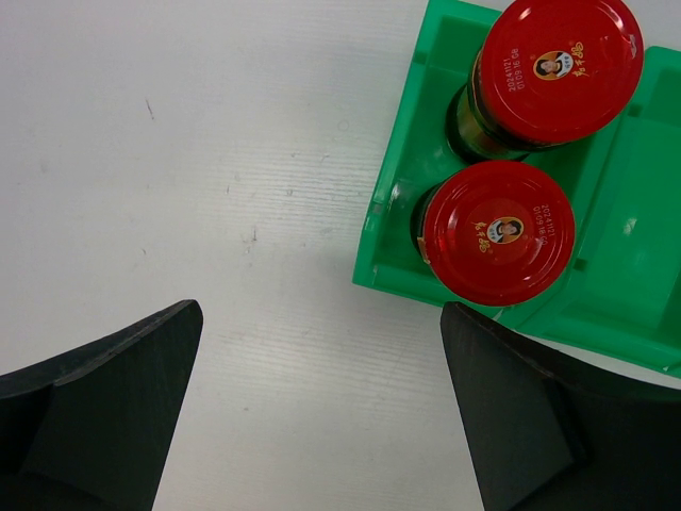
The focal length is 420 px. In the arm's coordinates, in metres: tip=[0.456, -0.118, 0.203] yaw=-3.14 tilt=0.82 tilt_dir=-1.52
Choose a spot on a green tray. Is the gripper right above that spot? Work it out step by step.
Green tray: pixel (613, 303)
Going straight down, the gripper lands at: (343, 268)
Offset right in the picture ≈ 0.204 m
Offset up in the picture ≈ -0.024 m
Picture right, in the arm's axes = (cos(yaw), sin(yaw)) = (cos(-3.14), sin(-3.14)) = (-1.000, -0.002)
Picture up, in the arm's axes = (-sin(yaw), cos(yaw)) = (0.002, -1.000)
Move = offset right × picture right + offset up × picture up = 0.204 × (-1.000, -0.002) + (-0.024) × (0.002, -1.000) = (-0.204, 0.024) m
Target = tip + move = (0.456, -0.118) + (-0.204, 0.024) = (0.252, -0.094) m
Distance to move = √((-0.204)² + 0.024²) = 0.205 m
Lined up (within 0.02 m)? 0.205 ≥ 0.02, so no
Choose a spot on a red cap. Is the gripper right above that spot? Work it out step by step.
Red cap: pixel (500, 220)
Going straight down, the gripper lands at: (343, 268)
Offset right in the picture ≈ 0.076 m
Offset up in the picture ≈ 0.033 m
Picture right, in the arm's axes = (cos(yaw), sin(yaw)) = (cos(-3.14), sin(-3.14)) = (-1.000, -0.002)
Picture up, in the arm's axes = (-sin(yaw), cos(yaw)) = (0.002, -1.000)
Move = offset right × picture right + offset up × picture up = 0.076 × (-1.000, -0.002) + 0.033 × (0.002, -1.000) = (-0.076, -0.033) m
Target = tip + move = (0.456, -0.118) + (-0.076, -0.033) = (0.380, -0.151) m
Distance to move = √((-0.076)² + (-0.033)²) = 0.083 m
Lined up (within 0.02 m)? 0.083 ≥ 0.02, so no
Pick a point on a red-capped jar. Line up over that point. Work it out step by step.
Red-capped jar: pixel (559, 64)
Going straight down, the gripper lands at: (343, 268)
Offset right in the picture ≈ 0.097 m
Offset up in the picture ≈ 0.099 m
Picture right, in the arm's axes = (cos(yaw), sin(yaw)) = (cos(-3.14), sin(-3.14)) = (-1.000, -0.002)
Picture up, in the arm's axes = (-sin(yaw), cos(yaw)) = (0.002, -1.000)
Move = offset right × picture right + offset up × picture up = 0.097 × (-1.000, -0.002) + 0.099 × (0.002, -1.000) = (-0.097, -0.099) m
Target = tip + move = (0.456, -0.118) + (-0.097, -0.099) = (0.359, -0.217) m
Distance to move = √((-0.097)² + (-0.099)²) = 0.139 m
Lined up to begin with (within 0.02 m)? 0.139 ≥ 0.02, so no
